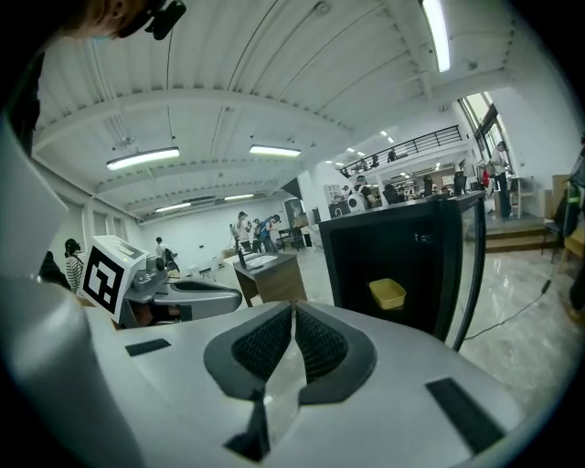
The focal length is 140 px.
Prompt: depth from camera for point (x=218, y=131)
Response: 1.83 m

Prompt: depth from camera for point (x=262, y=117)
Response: 1.84 m

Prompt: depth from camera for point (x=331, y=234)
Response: 0.47 m

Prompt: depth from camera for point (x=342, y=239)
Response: 0.50 m

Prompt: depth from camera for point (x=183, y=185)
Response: 3.15 m

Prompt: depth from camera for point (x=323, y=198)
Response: 4.01 m

